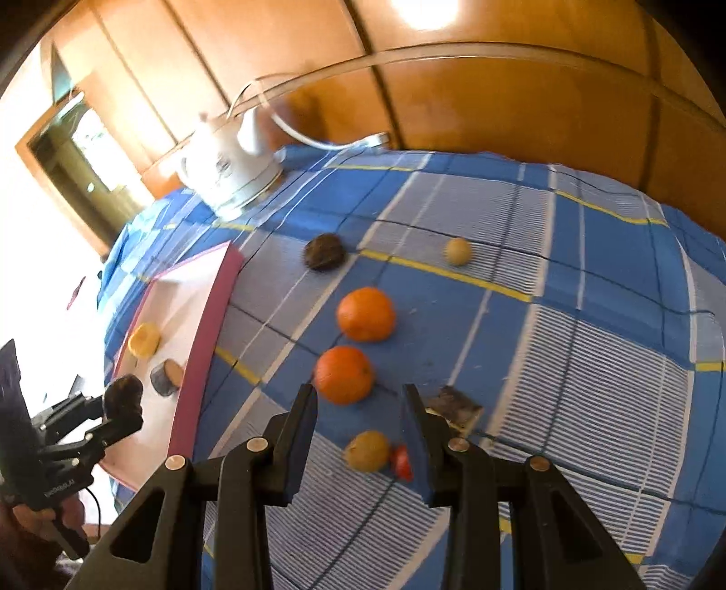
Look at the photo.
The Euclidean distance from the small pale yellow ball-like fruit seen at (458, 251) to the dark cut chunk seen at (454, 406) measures 13.2 cm.
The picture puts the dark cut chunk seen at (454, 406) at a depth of 13.5 cm.
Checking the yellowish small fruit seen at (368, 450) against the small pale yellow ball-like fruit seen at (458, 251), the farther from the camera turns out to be the small pale yellow ball-like fruit.
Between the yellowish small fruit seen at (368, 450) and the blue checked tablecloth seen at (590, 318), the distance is 18.6 cm.
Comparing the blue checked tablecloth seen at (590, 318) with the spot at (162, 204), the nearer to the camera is the blue checked tablecloth seen at (590, 318).
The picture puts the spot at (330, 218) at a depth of 31.3 cm.
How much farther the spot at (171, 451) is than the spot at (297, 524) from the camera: 2.5 cm.
